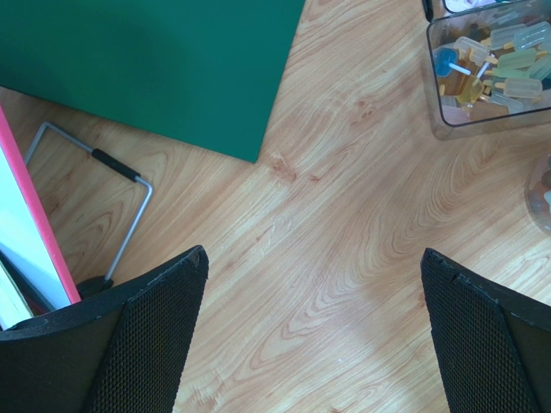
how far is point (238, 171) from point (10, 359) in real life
30.7 centimeters
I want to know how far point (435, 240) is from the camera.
30.4 centimeters
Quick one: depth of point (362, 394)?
31.8 centimeters
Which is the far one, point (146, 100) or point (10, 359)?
point (146, 100)
